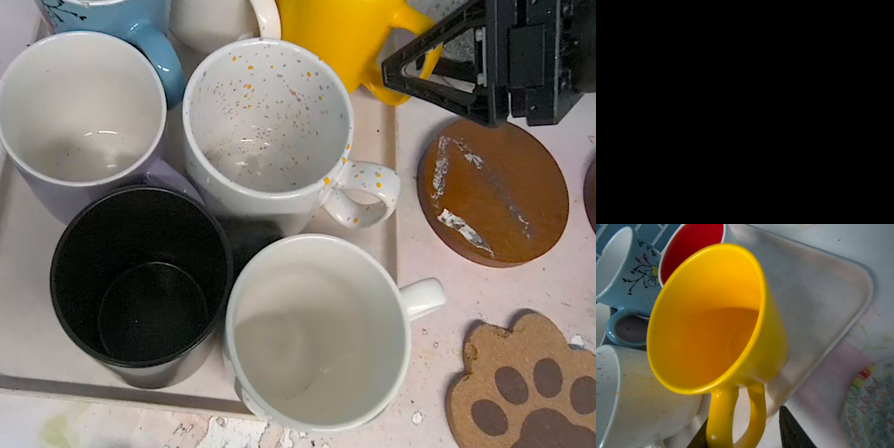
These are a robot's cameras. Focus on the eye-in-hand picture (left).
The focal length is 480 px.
Operator: How far is it from point x=392, y=48 over to the tray seen at x=6, y=314? Round it.
Robot: Approx. 0.29 meters
Operator: How far away does point x=92, y=276 sit from the point where this was shot? Round it.
Robot: Approx. 0.26 meters
Operator: I want to know how far point x=218, y=424 is from the camera. Round it.
Robot: Approx. 0.29 meters
Operator: How far off is point x=392, y=48 from whoever took this picture? Round it.
Robot: Approx. 0.33 meters
